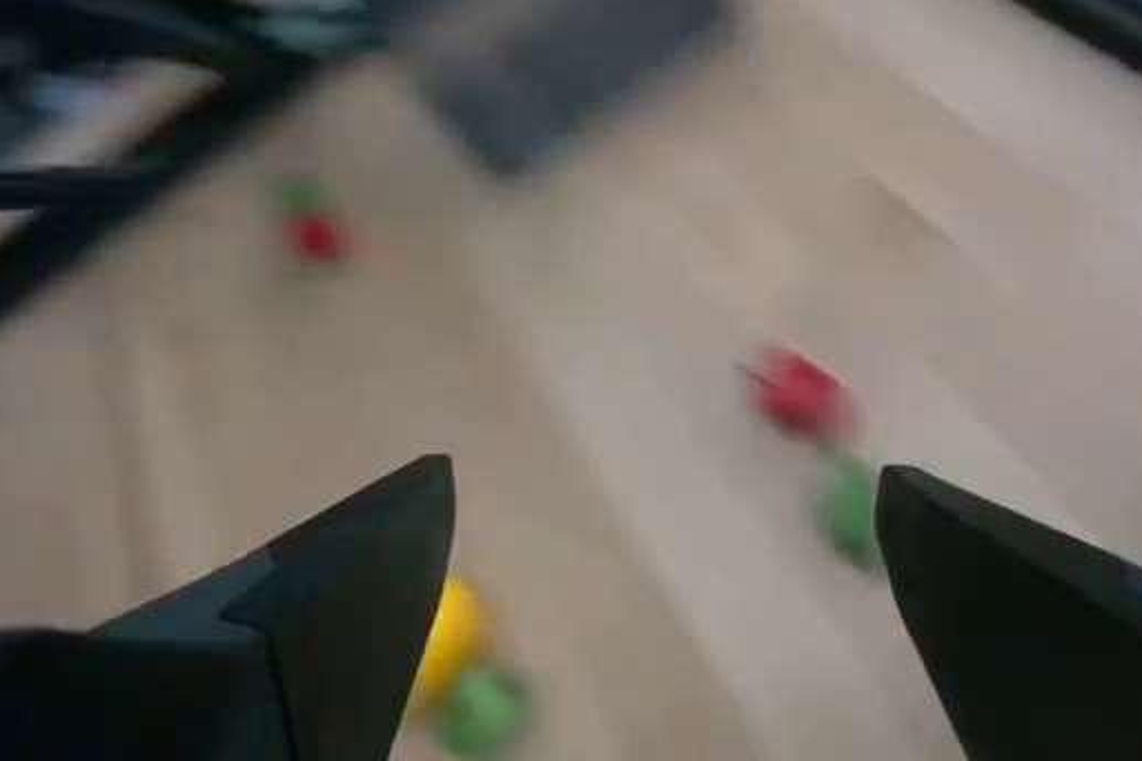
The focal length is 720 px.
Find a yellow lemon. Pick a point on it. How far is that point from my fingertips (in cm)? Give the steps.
Where the fingertips would meet: pixel (677, 486), depth ≈ 10.9 cm
Yellow lemon: pixel (457, 639), depth ≈ 28.9 cm
Ahead = object depth - fingertip depth = 28.9 - 10.9 = 18.0 cm
Right of the fingertips ≈ -7.1 cm
Down from the fingertips ≈ 9.2 cm
Distance = sqrt(ahead^2 + right^2 + down^2) = sqrt(18.0^2 + (-7.1)^2 + 9.2^2) = 21.4 cm
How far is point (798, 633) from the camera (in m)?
0.276
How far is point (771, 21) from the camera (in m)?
0.413
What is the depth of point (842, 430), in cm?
30.2
